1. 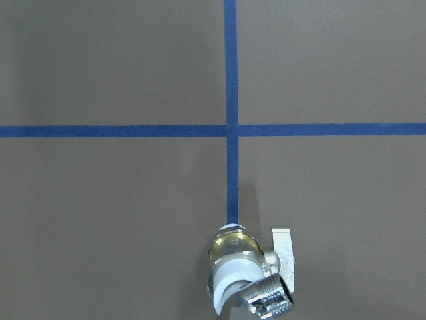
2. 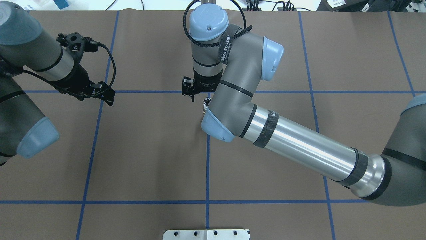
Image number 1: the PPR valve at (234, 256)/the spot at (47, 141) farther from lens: The spot at (47, 141)
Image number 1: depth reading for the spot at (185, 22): 25.2 centimeters
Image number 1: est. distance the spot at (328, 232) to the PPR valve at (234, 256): 11.2 centimeters
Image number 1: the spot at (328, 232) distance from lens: 26.3 centimeters
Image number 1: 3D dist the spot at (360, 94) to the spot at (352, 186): 7.7 centimeters
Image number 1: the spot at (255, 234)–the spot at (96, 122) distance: 16.6 centimeters
